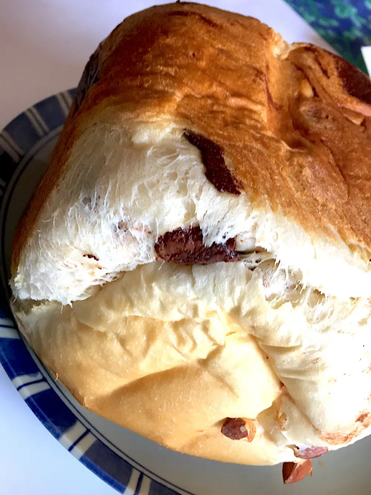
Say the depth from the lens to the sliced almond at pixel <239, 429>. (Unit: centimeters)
20.9
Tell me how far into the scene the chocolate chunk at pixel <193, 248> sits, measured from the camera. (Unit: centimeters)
17.7
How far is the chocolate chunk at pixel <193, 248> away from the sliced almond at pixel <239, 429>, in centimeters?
7.5
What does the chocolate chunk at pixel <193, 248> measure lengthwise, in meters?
0.026
